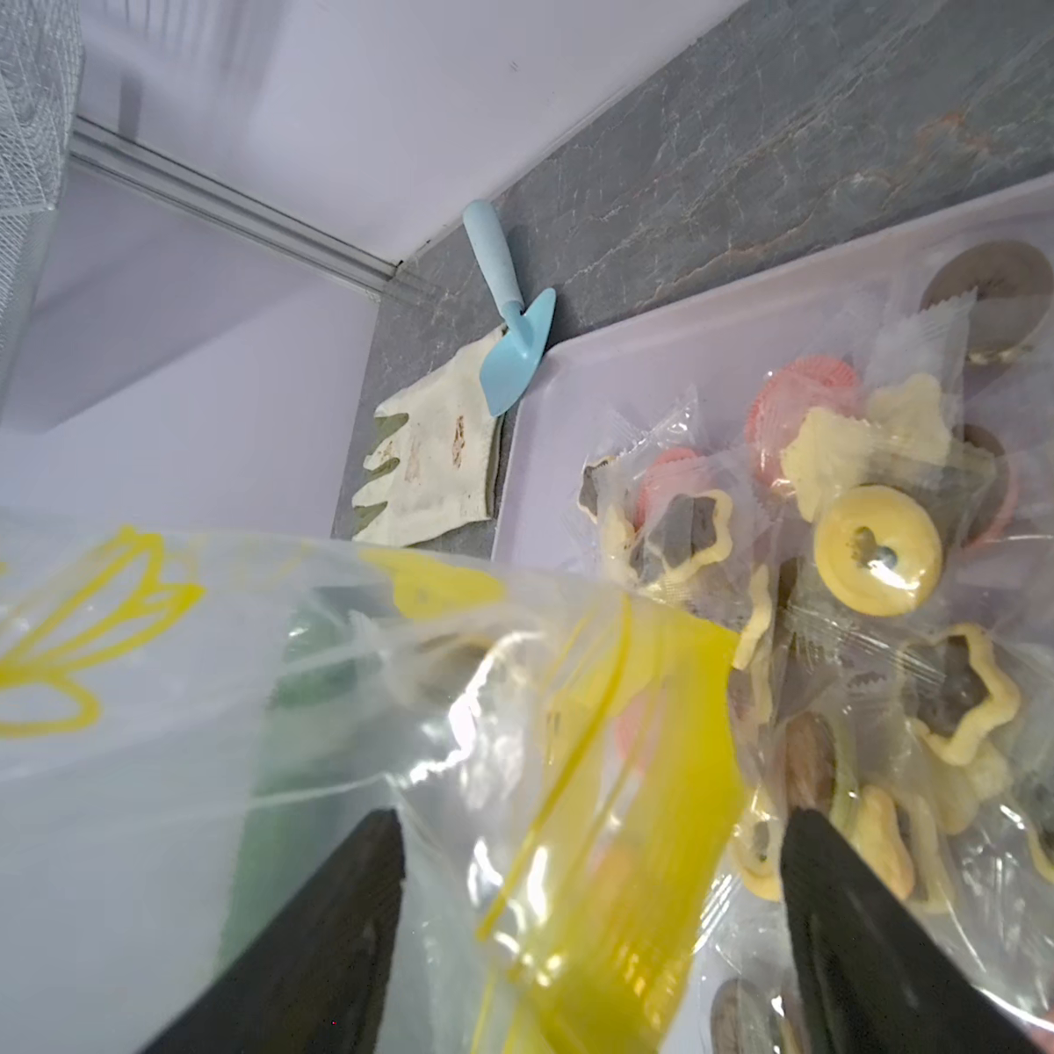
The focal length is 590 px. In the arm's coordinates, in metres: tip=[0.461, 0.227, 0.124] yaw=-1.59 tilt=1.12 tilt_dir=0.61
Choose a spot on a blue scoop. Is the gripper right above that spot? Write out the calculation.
Blue scoop: pixel (515, 357)
Where the gripper would land: (851, 815)
Offset right in the picture ~ -0.195 m
Offset up in the picture ~ 0.229 m
Picture right, in the arm's axes = (cos(yaw), sin(yaw)) = (cos(-1.59), sin(-1.59)) = (-0.019, -1.000)
Picture up, in the arm's axes = (-sin(yaw), cos(yaw)) = (1.000, -0.019)
Move = offset right * picture right + offset up * picture up = -0.195 * (-0.019, -1.000) + 0.229 * (1.000, -0.019) = (0.233, 0.191) m
Goal = tip + move = (0.461, 0.227) + (0.233, 0.191) = (0.694, 0.418) m
Distance to move = sqrt(0.233**2 + 0.191**2) = 0.301 m
Lined up (within 0.02 m)? 0.301 >= 0.02, so no
